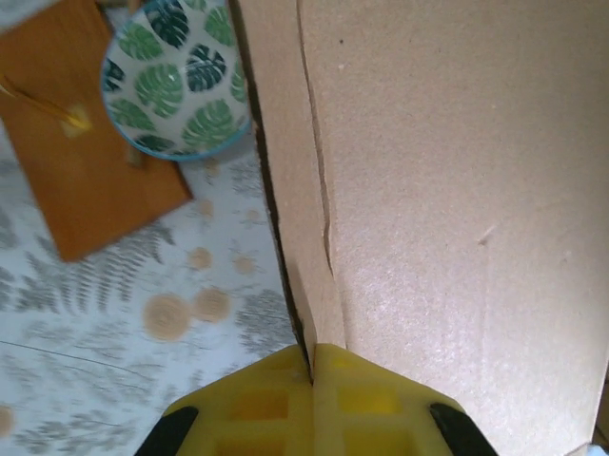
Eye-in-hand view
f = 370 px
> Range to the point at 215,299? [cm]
30.8 centimetres.
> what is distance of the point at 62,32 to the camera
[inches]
12.4 inches.
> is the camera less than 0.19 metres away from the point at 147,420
No.
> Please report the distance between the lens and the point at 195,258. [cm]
31.2 centimetres.
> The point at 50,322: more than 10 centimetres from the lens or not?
Yes.
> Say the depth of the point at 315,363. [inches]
3.1 inches.
